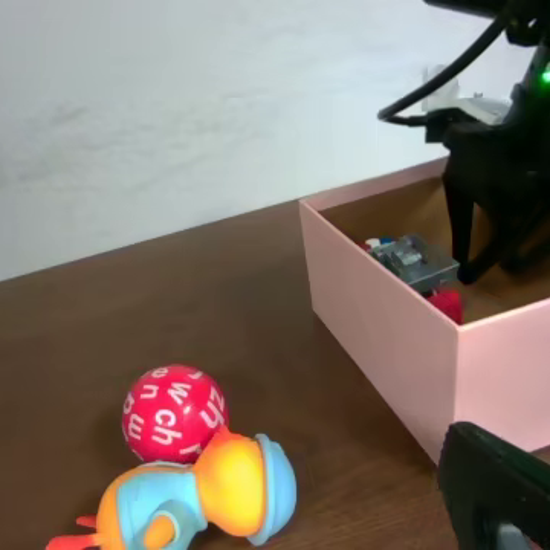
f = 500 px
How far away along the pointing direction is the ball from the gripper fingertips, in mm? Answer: In the pointing direction, the distance still to close between the jaws and the ball is 153mm.
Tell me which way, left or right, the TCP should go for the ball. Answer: The ball is positioned to the gripper's left.
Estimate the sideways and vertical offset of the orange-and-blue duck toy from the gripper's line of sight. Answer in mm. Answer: Lining the jaws up with the orange-and-blue duck toy requires a translation of 12mm to the right and 132mm down.
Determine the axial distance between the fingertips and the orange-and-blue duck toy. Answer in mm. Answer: Projected onto the approach axis, the distance from the fingertips to the orange-and-blue duck toy comes to 103mm.
